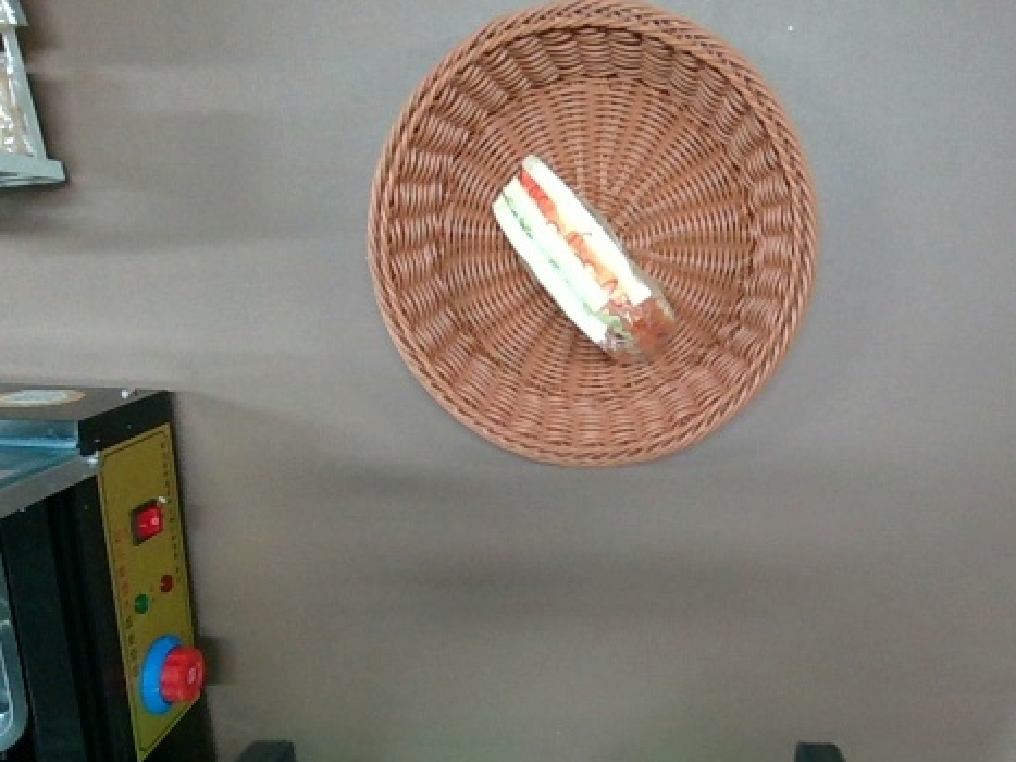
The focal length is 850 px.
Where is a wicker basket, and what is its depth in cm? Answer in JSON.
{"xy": [655, 120], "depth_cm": 56.7}
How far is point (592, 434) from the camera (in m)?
0.60
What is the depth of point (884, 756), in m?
0.72
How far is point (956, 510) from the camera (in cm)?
65.6
